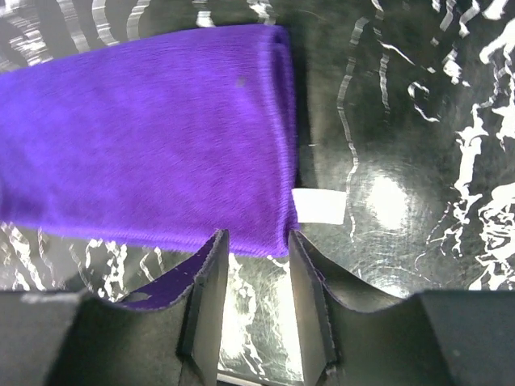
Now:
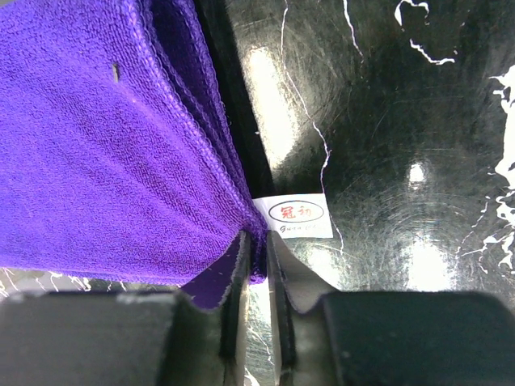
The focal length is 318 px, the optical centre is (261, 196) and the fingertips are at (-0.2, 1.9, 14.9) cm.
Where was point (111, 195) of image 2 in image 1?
[191, 169]
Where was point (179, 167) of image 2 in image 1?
[252, 151]
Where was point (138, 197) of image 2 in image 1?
[213, 172]
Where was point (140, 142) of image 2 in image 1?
[229, 131]
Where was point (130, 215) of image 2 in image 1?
[200, 185]
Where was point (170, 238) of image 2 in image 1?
[225, 206]
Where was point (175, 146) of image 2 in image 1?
[255, 135]
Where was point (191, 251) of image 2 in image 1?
[237, 218]
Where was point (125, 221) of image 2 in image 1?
[194, 190]
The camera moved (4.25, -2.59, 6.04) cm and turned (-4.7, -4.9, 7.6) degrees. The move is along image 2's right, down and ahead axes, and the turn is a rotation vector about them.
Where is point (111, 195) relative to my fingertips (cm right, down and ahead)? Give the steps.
Match in image 1: (191, 169)
Lens distortion: small
With the camera's turn undone = (191, 169) rotated by (4.7, 4.9, -7.6) degrees = (214, 151)
Disparity in x = 214 − 111 = 103 px
Pixels from centre = 214 − 261 = -47 px
Depth = (focal length × move right − pixels from centre × move ahead) ÷ disparity = (318 × 4.25 − (-47) × 6.04) ÷ 103 = (1351.5 − (-283.88)) ÷ 103 = 1635.38 ÷ 103 = 15.9 cm
Right of the camera = (x − centre x) × depth ÷ focal length = (111 − 261) × 15.9 ÷ 318 = -7.5 cm
Down from the camera = (y − centre y) × depth ÷ focal length = (195 − 196) × 15.9 ÷ 318 = -0.1 cm
Offset = (right, down, depth) − fingertips = (-7.5, -0.1, 15.9) − (-0.2, 1.9, 14.9) = (-7.3, -2.0, 1.0) cm
Between the fingers? no
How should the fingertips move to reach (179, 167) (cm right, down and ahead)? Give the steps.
Match in image 1: (252, 151)
Lens distortion: small
With the camera's turn undone = (252, 151) rotated by (4.7, 4.9, -7.6) degrees = (272, 124)
Disparity in x = 272 − 179 = 93 px
Pixels from centre = 272 − 261 = 11 px
Depth = (focal length × move right − pixels from centre × move ahead) ÷ disparity = (318 × 4.25 − 11 × 6.04) ÷ 93 = (1351.5 − 66.44) ÷ 93 = 1285.06 ÷ 93 = 13.8 cm
Right of the camera = (x − centre x) × depth ÷ focal length = (179 − 261) × 13.8 ÷ 318 = -3.6 cm
Down from the camera = (y − centre y) × depth ÷ focal length = (167 − 196) × 13.8 ÷ 318 = -1.3 cm
Offset = (right, down, depth) − fingertips = (-3.6, -1.3, 13.8) − (-0.2, 1.9, 14.9) = (-3.4, -3.2, -1.1) cm
Between the fingers? no
